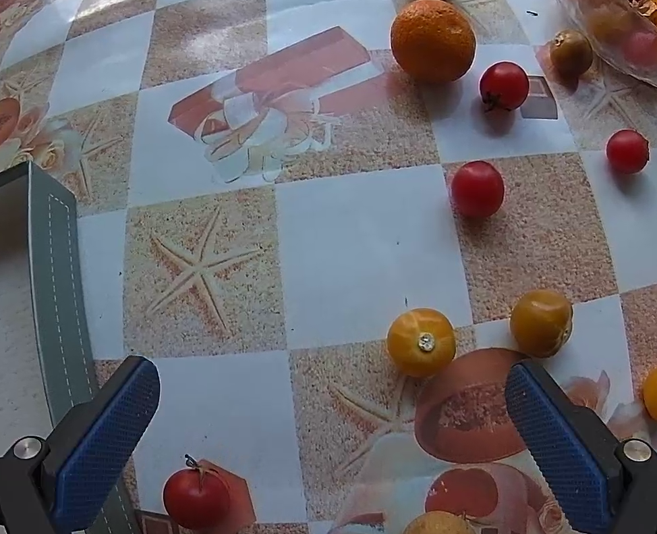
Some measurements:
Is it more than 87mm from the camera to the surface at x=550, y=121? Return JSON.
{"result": true}
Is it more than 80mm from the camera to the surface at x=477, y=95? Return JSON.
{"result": true}
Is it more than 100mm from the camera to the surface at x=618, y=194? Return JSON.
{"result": true}
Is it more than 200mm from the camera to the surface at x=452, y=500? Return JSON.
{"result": false}
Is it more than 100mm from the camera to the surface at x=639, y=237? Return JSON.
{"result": true}
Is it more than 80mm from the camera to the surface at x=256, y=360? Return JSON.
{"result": true}
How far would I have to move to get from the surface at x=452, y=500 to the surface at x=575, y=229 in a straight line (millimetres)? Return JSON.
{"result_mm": 113}
